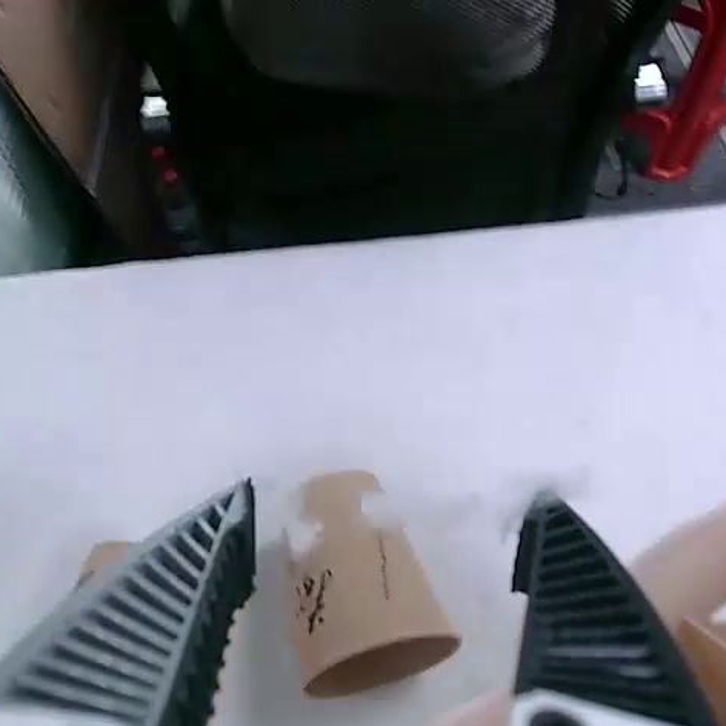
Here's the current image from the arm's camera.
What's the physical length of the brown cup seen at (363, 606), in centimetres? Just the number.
9.5

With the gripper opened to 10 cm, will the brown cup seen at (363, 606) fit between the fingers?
Yep.

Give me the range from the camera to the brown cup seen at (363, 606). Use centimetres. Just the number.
27.0

